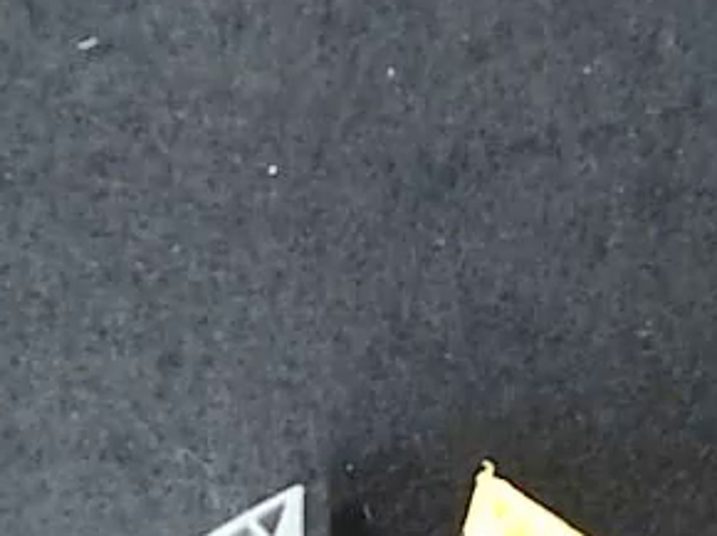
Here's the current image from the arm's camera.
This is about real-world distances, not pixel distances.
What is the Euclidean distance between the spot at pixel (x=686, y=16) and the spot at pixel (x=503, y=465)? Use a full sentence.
Measured in 3D, the distance from the spot at pixel (x=686, y=16) to the spot at pixel (x=503, y=465) is 5.1 centimetres.
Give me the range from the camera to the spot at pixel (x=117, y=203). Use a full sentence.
Along the camera's viewing axis, the spot at pixel (x=117, y=203) is 12.6 centimetres out.
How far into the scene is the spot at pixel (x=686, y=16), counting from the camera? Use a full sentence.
From the lens, the spot at pixel (x=686, y=16) is about 11.8 centimetres away.
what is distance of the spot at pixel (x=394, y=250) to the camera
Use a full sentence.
From the viewpoint of this photo, the spot at pixel (x=394, y=250) is 12.2 centimetres away.
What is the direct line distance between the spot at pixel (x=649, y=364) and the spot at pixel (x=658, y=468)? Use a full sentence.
The actual distance between the spot at pixel (x=649, y=364) and the spot at pixel (x=658, y=468) is close to 1.1 centimetres.
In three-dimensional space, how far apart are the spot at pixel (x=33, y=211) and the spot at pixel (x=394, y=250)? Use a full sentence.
Between the spot at pixel (x=33, y=211) and the spot at pixel (x=394, y=250), the distance is 4.1 centimetres.
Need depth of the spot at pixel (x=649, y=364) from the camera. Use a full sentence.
Along the camera's viewing axis, the spot at pixel (x=649, y=364) is 11.9 centimetres out.
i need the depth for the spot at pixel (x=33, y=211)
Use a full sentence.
The distance from the camera to the spot at pixel (x=33, y=211) comes out to 12.7 centimetres.
